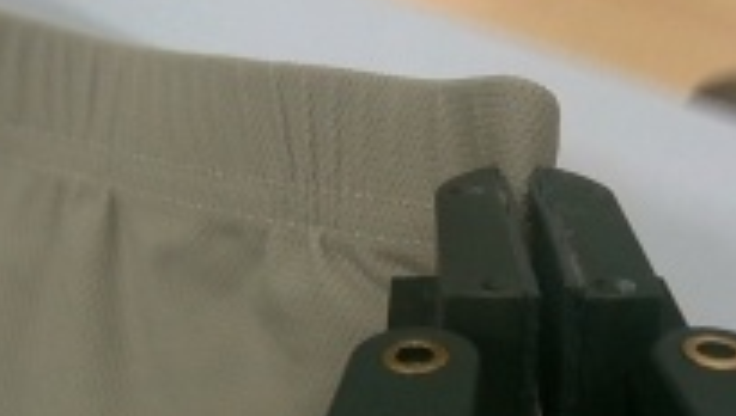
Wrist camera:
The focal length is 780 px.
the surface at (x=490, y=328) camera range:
0.083 m
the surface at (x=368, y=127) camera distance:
0.163 m
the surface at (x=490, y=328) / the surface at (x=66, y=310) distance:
0.132 m
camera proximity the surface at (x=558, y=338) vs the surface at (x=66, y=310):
The surface at (x=558, y=338)
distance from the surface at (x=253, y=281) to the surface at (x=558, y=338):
0.106 m
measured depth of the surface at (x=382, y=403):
0.071 m
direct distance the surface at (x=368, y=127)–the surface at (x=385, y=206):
0.017 m
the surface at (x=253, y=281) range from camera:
0.179 m
